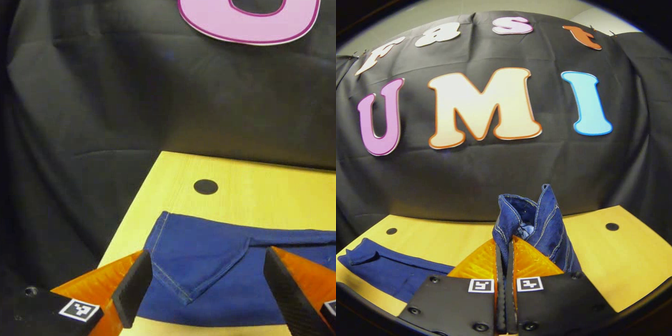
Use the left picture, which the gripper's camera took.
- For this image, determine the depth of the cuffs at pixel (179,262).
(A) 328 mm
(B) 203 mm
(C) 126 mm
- (A) 328 mm
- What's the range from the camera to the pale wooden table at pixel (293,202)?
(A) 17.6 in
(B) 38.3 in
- (A) 17.6 in
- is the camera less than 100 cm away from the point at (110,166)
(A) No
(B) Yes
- (B) Yes
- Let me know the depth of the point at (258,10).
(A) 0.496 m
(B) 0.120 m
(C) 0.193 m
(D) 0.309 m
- (D) 0.309 m
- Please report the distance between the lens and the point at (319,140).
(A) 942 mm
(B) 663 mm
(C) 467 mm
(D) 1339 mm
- (C) 467 mm
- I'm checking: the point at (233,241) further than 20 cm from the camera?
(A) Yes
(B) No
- (A) Yes
